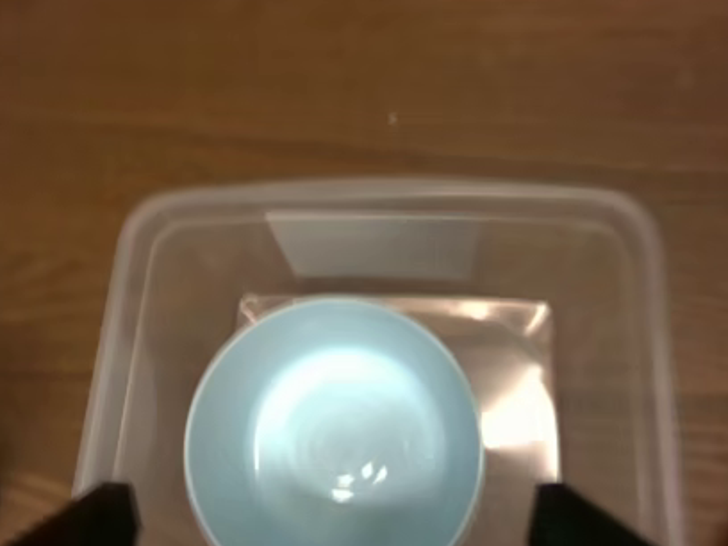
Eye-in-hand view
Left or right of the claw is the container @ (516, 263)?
Right
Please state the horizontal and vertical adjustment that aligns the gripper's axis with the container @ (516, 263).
Right 93 mm and down 28 mm
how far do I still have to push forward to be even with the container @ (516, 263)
Around 193 mm
